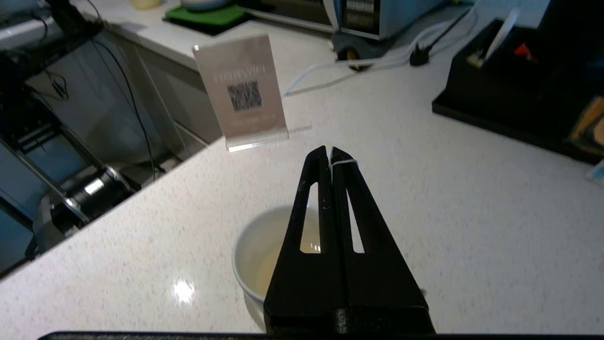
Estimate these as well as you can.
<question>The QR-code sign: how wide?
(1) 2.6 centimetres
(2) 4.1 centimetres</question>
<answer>2</answer>
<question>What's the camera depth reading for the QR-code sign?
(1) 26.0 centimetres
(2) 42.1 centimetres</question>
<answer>2</answer>
